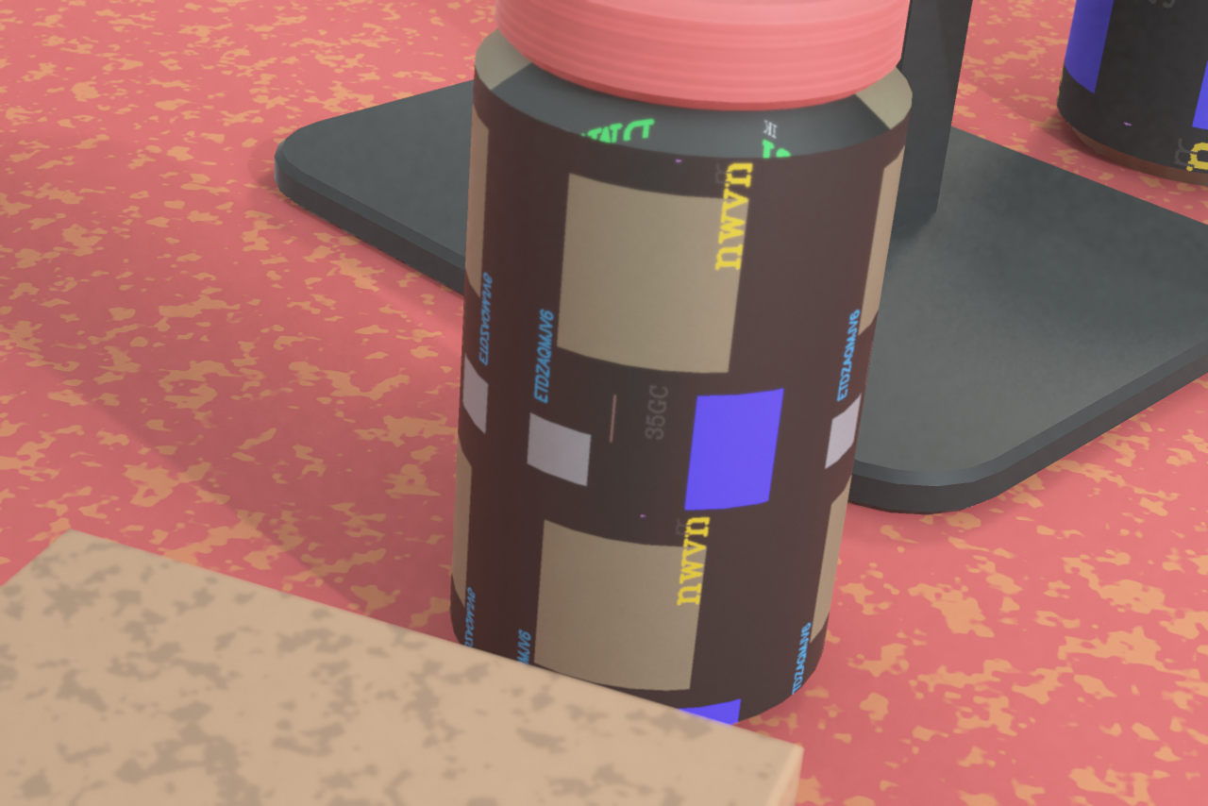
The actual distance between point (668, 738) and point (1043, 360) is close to 26 cm.
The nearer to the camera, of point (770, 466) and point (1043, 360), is point (770, 466).
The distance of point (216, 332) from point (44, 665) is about 24 cm.
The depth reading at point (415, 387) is 42 cm.
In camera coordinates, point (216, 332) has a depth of 44 cm.
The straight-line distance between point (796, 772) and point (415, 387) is 24 cm.
